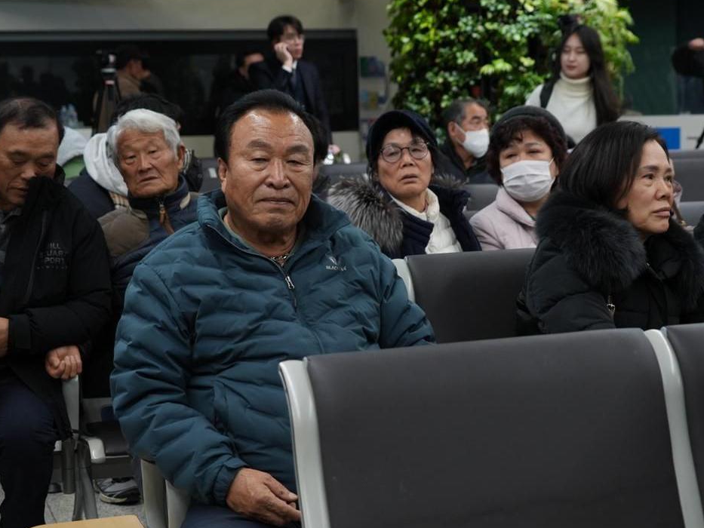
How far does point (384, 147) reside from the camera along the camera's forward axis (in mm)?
3986

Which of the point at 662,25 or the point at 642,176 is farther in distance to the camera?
the point at 662,25

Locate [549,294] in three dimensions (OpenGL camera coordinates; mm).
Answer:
(468, -72, -2692)

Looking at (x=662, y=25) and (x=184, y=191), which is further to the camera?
(x=662, y=25)

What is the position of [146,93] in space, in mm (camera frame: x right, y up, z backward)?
(-801, 662, -4490)

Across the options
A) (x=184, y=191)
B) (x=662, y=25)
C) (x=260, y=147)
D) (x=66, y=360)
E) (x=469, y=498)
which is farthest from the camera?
(x=662, y=25)

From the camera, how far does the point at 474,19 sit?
917 cm

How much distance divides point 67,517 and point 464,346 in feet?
8.10

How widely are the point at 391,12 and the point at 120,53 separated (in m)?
2.42

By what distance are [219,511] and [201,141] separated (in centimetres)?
1078

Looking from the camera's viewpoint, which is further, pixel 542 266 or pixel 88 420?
pixel 88 420

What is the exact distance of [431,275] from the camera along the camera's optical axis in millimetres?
3105

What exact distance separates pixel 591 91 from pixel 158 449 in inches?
178

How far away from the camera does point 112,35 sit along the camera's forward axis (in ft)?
40.4

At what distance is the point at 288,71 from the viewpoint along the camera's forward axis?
8.40 metres

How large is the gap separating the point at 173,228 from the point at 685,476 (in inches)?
88.2

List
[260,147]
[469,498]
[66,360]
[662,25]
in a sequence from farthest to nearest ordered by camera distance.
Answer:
1. [662,25]
2. [66,360]
3. [260,147]
4. [469,498]

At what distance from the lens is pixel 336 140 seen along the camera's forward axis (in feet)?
43.3

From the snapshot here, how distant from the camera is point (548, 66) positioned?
9.13 meters

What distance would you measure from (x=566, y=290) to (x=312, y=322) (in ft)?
2.09

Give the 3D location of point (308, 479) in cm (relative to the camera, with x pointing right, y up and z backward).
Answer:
(-7, -33, -176)

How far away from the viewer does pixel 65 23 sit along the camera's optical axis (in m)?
12.1

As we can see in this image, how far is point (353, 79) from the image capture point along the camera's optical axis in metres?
13.1
